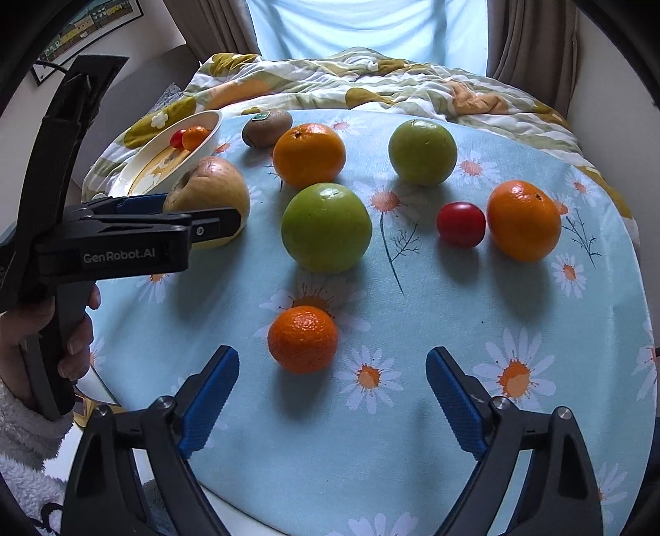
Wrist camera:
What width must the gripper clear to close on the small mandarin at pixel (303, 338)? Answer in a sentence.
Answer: The small mandarin at pixel (303, 338) has a width of 0.036 m.
